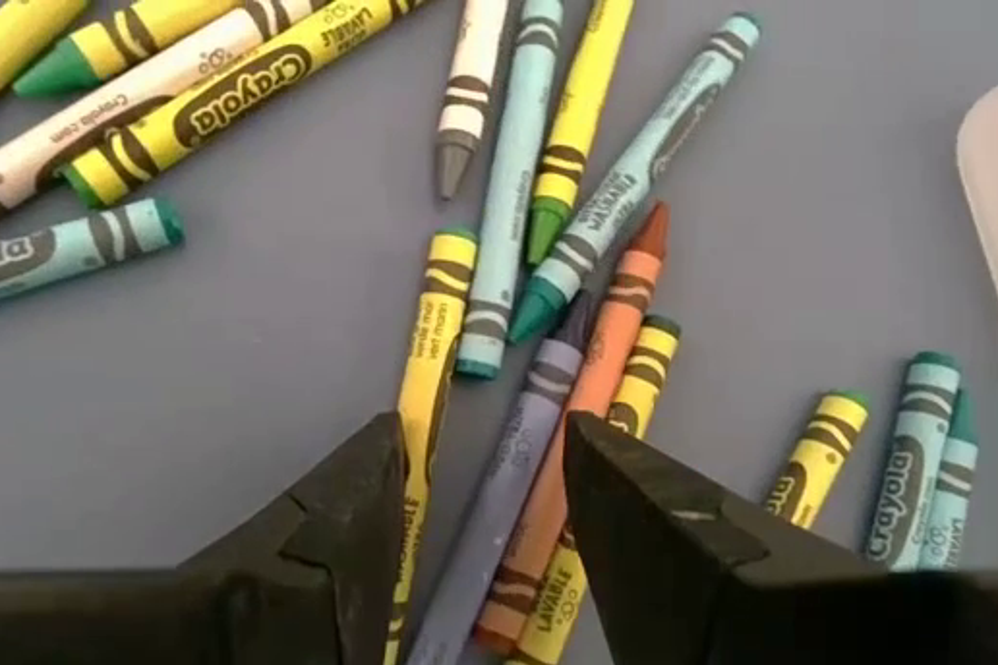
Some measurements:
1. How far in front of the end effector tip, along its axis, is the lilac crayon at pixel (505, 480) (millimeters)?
About 5mm
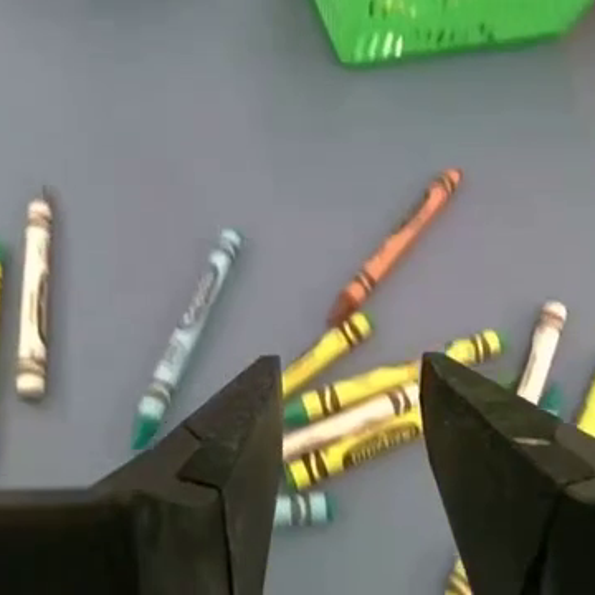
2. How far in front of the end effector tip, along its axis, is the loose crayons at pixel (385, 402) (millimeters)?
About 67mm
